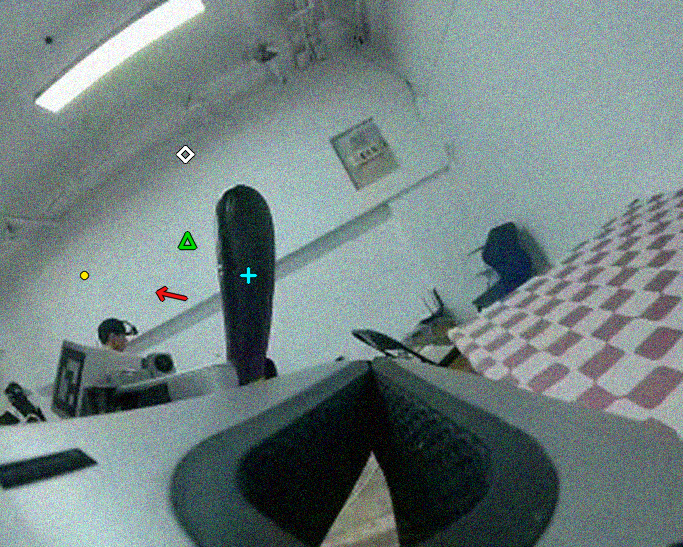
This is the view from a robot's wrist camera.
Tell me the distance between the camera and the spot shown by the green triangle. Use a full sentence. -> From the lens, the spot shown by the green triangle is about 2.90 metres away.
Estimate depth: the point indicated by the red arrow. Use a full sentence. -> Along the camera's viewing axis, the point indicated by the red arrow is 2.97 metres out.
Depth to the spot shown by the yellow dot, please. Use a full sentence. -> The estimated depth of the spot shown by the yellow dot from the camera is 3.03 metres.
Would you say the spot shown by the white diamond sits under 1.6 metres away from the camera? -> No
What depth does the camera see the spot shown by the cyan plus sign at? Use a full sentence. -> Looking through the camera, the spot shown by the cyan plus sign is about 0.21 metres away.
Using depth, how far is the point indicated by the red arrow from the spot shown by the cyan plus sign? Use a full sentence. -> The distance of the point indicated by the red arrow from the spot shown by the cyan plus sign is about 3.26 metres.
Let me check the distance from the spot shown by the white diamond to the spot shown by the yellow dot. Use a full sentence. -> Measured in 3D, the distance from the spot shown by the white diamond to the spot shown by the yellow dot is 1.75 metres.
